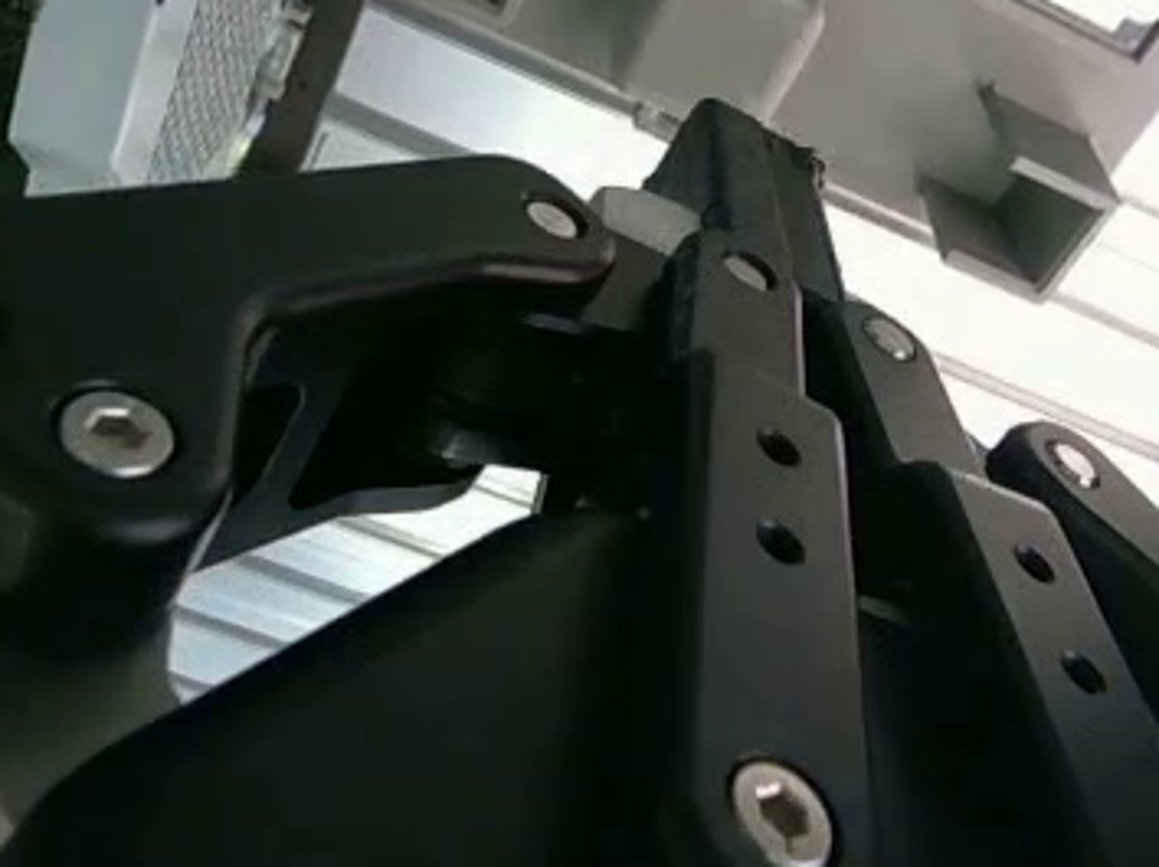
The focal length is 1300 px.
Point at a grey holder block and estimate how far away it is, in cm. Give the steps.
Position in the image: (1019, 237)
Opposite edges: (969, 273), (1063, 127)
Size in pixels = √((1063 - 969)² + (273 - 127)²) = 174 px
True size ≈ 4.9 cm
Distance = focal length × true size / size in pixels = 1300 × 4.9 / 174 = 36.6 cm
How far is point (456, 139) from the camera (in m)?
0.390
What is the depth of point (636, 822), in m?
0.063
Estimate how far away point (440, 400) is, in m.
0.107
